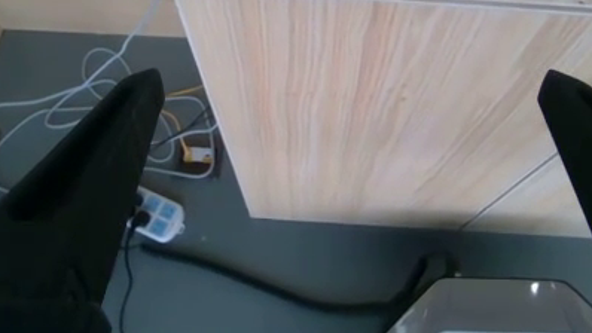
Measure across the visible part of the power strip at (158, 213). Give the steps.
Physical span ≈ 8.5 cm
Edge pixels: (147, 238), (166, 198)
Span in the image = sqrt((166 - 147)^2 + (238 - 198)^2) = 44 px
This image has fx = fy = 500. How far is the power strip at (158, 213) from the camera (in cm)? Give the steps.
Depth = focal length * physical span / span in the image = 500 * 8.5 / 44 = 96.6 cm
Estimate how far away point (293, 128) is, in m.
0.605
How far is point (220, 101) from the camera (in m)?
0.551
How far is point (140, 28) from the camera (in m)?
1.151
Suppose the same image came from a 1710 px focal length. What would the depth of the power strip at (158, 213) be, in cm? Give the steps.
Depth = focal length * physical span / span in the image = 1710 * 8.5 / 44 = 330.3 cm
